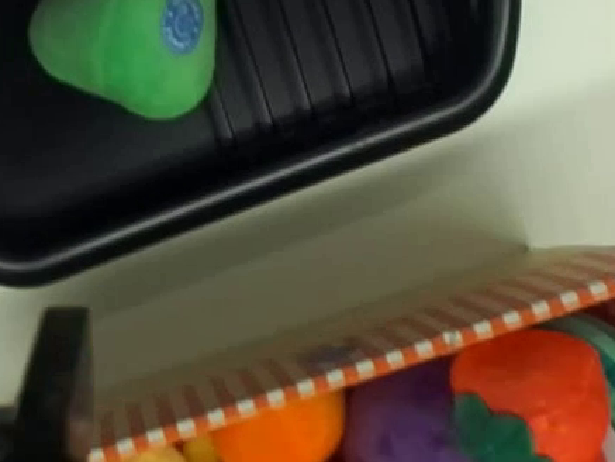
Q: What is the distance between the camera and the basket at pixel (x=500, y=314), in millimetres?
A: Estimated at 370 millimetres.
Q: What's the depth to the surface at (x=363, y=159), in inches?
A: About 17.0 inches.
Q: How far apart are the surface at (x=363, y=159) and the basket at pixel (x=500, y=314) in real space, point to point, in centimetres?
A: About 9.5 centimetres apart.
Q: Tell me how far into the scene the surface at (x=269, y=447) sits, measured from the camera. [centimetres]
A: Roughly 39.8 centimetres from the viewpoint.
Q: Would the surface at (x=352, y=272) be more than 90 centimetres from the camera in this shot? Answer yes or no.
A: no
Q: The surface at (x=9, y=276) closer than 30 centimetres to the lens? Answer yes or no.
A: no
